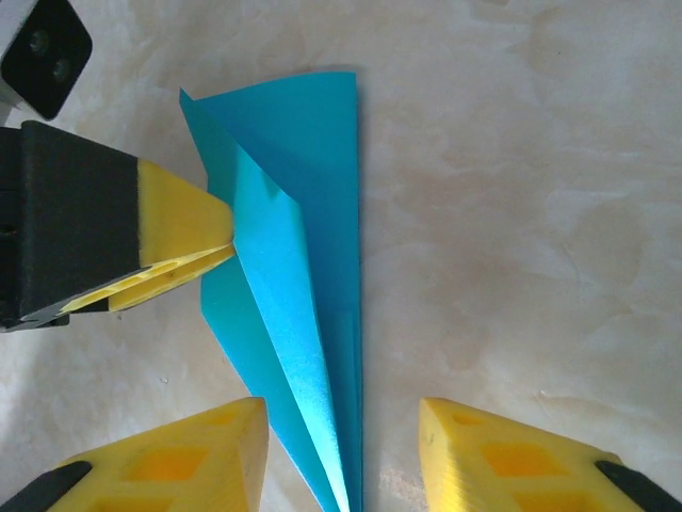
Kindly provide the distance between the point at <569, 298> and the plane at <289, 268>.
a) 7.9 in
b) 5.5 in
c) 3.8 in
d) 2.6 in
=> c
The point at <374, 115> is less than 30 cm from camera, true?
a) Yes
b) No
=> a
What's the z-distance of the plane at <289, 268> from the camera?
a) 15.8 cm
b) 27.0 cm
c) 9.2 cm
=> a
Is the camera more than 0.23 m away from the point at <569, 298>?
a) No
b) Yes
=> a
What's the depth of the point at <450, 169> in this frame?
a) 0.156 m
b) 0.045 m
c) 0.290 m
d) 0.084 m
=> a
